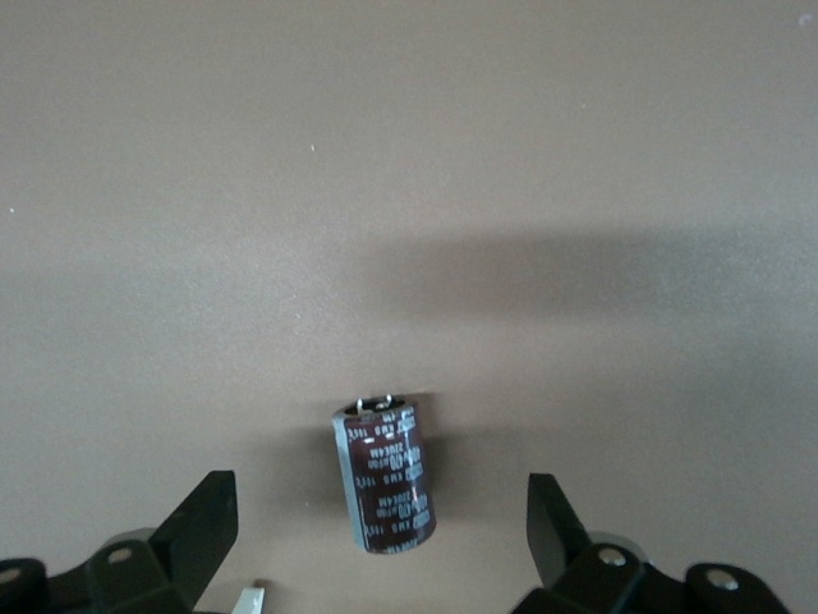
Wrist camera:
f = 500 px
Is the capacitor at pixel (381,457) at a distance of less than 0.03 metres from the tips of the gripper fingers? yes
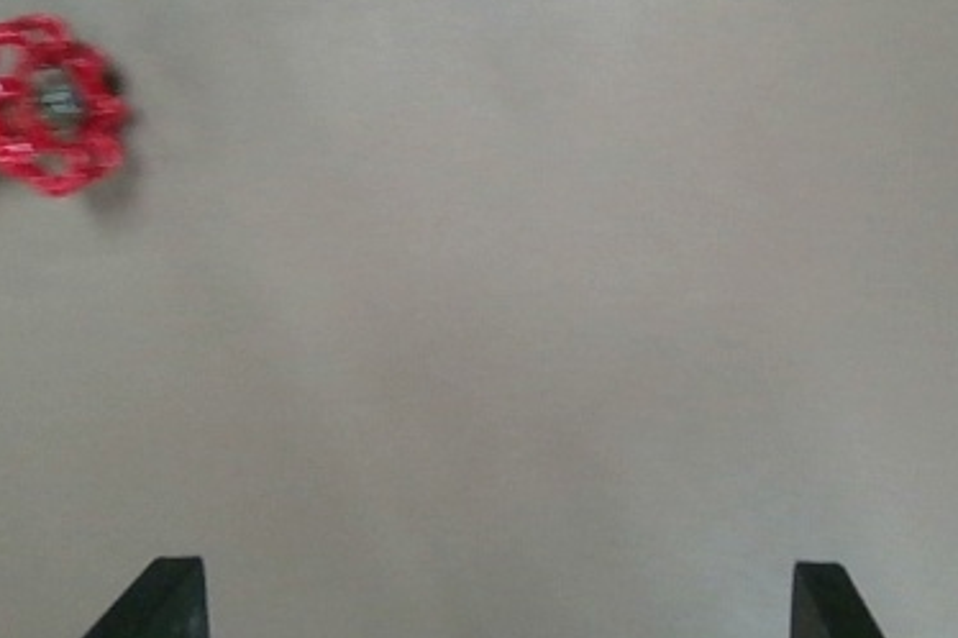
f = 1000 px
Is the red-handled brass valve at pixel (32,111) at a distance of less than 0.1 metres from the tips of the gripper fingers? no
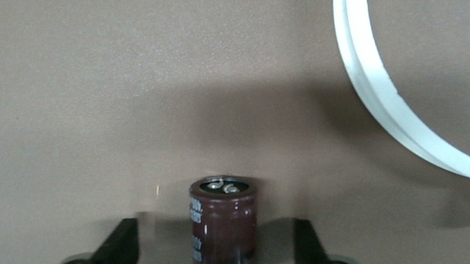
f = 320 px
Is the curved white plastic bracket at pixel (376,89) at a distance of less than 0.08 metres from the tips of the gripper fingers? no
